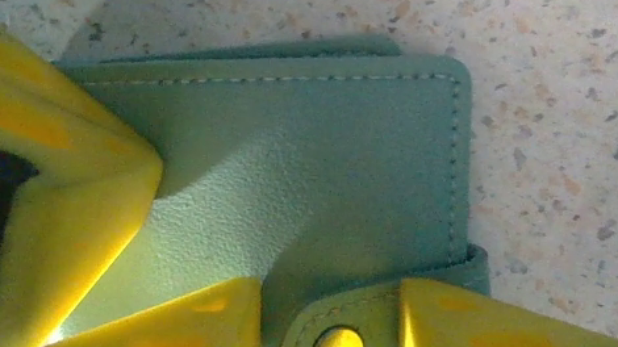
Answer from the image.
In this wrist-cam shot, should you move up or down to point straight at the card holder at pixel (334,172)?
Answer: up
